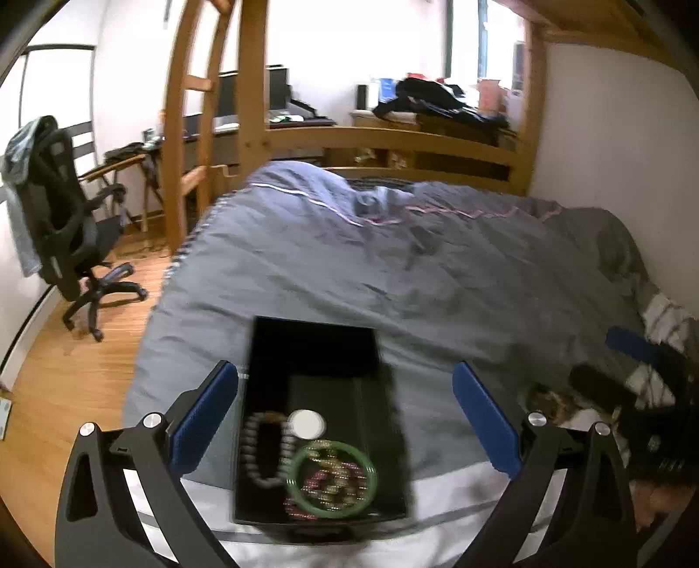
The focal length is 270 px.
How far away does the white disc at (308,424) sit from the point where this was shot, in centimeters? 22.8 cm.
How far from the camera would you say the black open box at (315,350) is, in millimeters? 261 mm.
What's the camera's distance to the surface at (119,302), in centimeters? 110.6 cm.
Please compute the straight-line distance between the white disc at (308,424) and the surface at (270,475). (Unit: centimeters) 6.2 cm.
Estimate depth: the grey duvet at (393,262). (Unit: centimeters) 43.8 cm.
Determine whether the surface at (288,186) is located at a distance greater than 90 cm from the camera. No.
